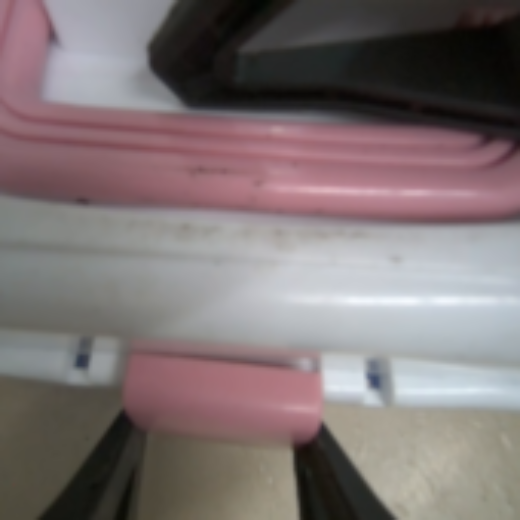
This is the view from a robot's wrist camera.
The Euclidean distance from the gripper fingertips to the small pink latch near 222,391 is 3.2 cm.
